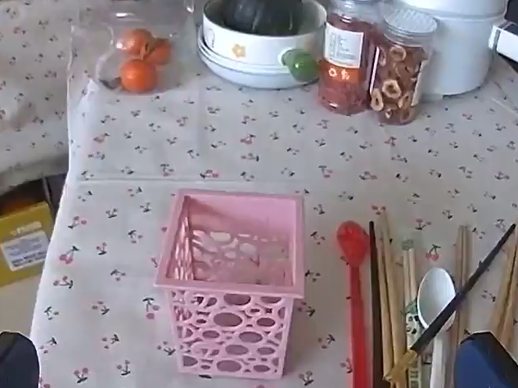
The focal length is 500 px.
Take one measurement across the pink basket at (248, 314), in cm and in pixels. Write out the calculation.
Real size ≈ 11.9 cm
Edges: (225, 376), (232, 193)
Size in the image = √((232 − 225)² + (376 − 193)²) = 183 px
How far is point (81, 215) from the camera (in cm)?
42.5
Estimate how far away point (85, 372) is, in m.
0.316
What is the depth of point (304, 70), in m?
0.511
